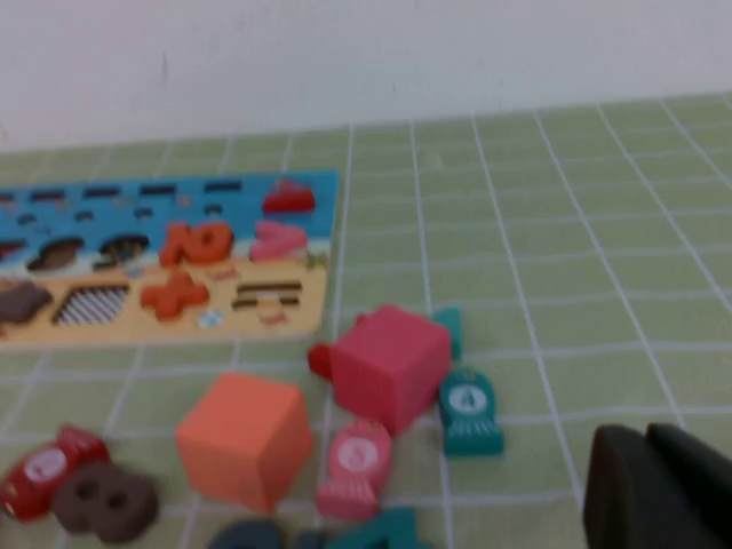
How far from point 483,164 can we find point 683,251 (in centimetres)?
15.7

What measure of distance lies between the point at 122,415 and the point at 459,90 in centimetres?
38.2

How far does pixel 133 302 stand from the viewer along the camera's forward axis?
0.384 m

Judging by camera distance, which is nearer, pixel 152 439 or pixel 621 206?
pixel 152 439

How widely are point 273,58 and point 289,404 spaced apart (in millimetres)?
364

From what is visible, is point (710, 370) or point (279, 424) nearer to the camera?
point (279, 424)

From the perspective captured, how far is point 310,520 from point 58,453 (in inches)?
4.24

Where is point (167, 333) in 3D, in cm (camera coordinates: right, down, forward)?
(-9.9, 2.7, 36.2)

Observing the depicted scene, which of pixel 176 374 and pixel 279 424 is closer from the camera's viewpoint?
pixel 279 424

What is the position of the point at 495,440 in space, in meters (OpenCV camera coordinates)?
(0.057, 0.065, 0.286)

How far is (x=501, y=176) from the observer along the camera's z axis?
0.489m

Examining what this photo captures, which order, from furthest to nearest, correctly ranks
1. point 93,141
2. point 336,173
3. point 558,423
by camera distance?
1. point 93,141
2. point 336,173
3. point 558,423

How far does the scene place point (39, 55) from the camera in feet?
1.802

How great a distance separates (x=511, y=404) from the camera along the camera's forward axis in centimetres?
31.3

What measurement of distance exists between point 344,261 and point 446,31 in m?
0.235

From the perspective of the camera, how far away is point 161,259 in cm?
40.9

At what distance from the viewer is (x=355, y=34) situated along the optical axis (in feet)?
1.778

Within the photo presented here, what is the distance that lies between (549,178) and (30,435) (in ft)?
1.171

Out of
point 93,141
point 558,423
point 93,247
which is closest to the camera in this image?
point 558,423

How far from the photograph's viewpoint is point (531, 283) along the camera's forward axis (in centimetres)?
38.6

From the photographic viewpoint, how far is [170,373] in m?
0.341

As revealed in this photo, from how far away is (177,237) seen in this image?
0.423m

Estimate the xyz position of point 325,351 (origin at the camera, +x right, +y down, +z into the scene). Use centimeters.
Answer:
(-1.5, 3.3, 32.7)
